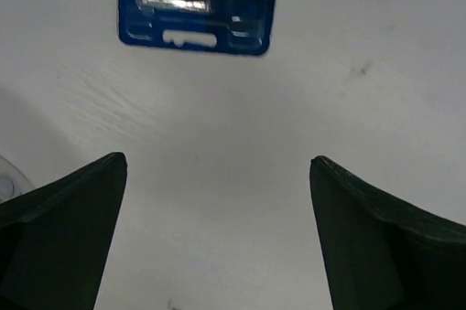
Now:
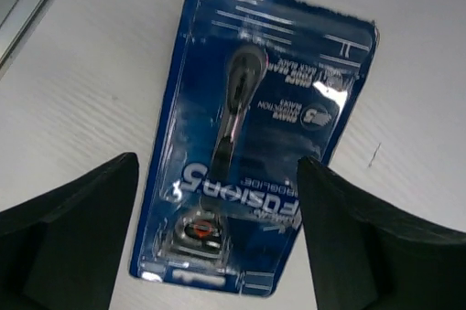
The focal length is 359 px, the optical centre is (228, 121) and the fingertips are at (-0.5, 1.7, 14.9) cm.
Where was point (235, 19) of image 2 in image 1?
out of view
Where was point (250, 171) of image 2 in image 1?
out of view
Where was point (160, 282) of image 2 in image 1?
[153, 46]
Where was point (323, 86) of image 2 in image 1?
out of view
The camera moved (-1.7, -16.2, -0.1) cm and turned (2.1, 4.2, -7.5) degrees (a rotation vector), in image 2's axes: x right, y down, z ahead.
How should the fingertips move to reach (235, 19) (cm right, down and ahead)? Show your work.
Same point in image 1: out of view, so can't triangulate
Depth ≈ 18.5 cm
Right of the camera = (x - centre x) · depth / focal length = (235 - 228) · 18.5 / 359 = 0.4 cm
Down from the camera = (y - centre y) · depth / focal length = (19 - 121) · 18.5 / 359 = -5.3 cm
From the fingertips = (right, down, depth) - fingertips = (0.4, -5.3, 18.5) - (-0.5, 1.7, 14.9) = (0.9, -7.0, 3.6) cm
Would the fingertips close on that exact spot? no
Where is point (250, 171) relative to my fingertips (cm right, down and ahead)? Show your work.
Same point in image 1: out of view, so can't triangulate
Depth ≈ 21.7 cm
Right of the camera = (x - centre x) · depth / focal length = (250 - 228) · 21.7 / 359 = 1.3 cm
Down from the camera = (y - centre y) · depth / focal length = (171 - 121) · 21.7 / 359 = 3.0 cm
From the fingertips = (right, down, depth) - fingertips = (1.3, 3.0, 21.7) - (-0.5, 1.7, 14.9) = (1.8, 1.3, 6.8) cm
Would the fingertips close on that exact spot? no
